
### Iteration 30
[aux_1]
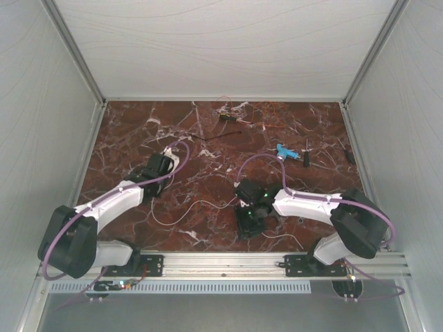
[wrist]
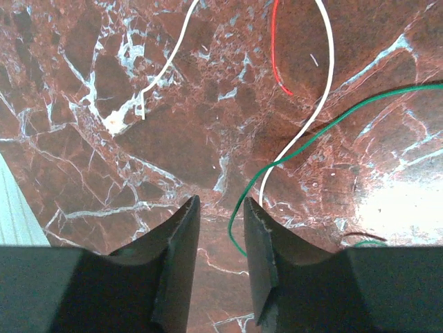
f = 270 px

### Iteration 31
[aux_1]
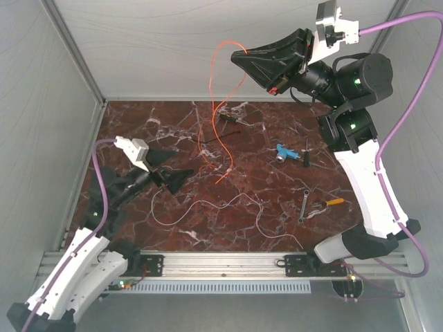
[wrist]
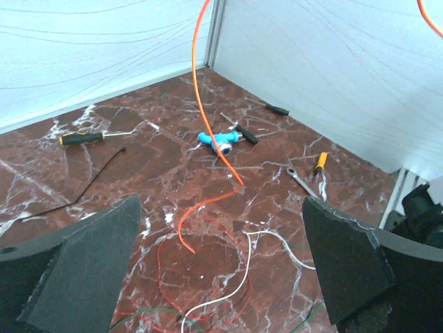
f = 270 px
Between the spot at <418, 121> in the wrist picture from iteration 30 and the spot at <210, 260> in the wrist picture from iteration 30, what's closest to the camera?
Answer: The spot at <418, 121> in the wrist picture from iteration 30
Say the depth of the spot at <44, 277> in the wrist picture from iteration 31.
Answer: 6.9 centimeters
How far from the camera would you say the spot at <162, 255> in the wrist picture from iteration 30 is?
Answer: 8.2 centimeters
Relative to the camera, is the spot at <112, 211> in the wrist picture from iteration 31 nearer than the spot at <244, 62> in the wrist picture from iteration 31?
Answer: Yes
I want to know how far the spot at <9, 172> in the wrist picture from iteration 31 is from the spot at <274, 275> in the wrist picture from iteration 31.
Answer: 50.5 centimeters
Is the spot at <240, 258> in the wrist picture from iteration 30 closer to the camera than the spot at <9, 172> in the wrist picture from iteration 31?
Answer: Yes
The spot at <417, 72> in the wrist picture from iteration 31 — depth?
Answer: 64.1 centimeters
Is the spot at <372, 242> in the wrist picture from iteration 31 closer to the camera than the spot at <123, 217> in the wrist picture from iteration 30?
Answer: Yes
